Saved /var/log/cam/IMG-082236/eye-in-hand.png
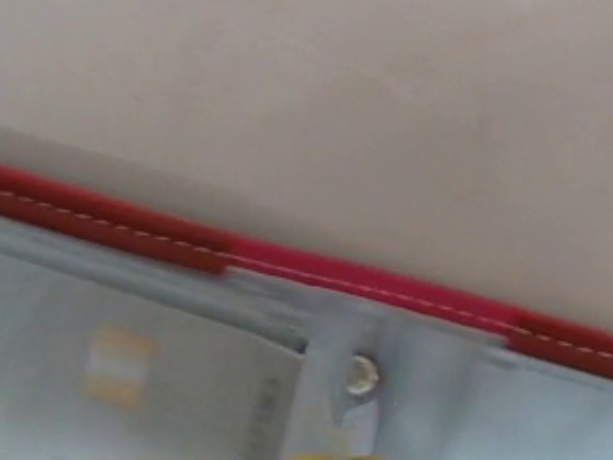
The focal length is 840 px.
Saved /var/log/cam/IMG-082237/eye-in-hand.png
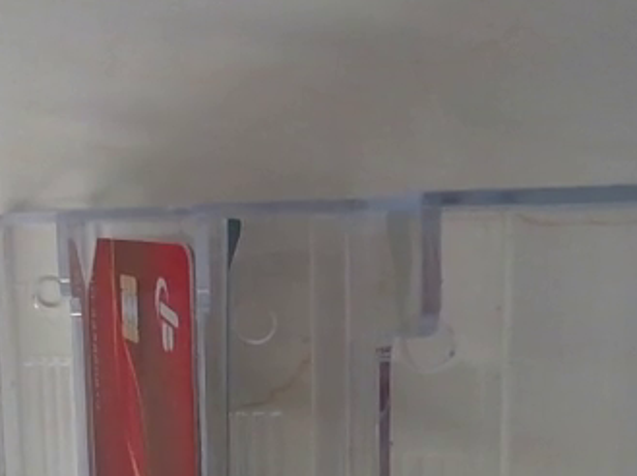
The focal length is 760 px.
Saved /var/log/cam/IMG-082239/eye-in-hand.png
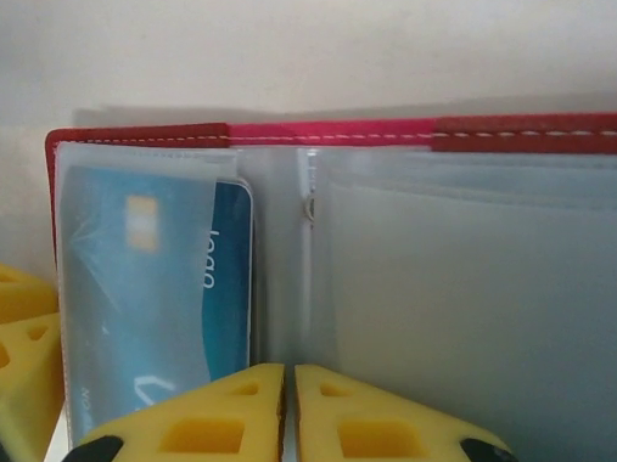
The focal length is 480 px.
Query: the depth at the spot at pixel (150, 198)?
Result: Around 0.095 m.
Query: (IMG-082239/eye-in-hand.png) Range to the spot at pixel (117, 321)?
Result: Around 0.105 m.
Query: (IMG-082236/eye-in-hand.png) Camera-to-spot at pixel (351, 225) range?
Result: Around 0.124 m.
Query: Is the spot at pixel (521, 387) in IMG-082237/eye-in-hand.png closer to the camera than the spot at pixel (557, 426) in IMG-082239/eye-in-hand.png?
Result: No.
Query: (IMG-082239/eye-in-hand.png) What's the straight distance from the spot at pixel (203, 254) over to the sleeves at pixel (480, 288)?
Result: Around 0.050 m.
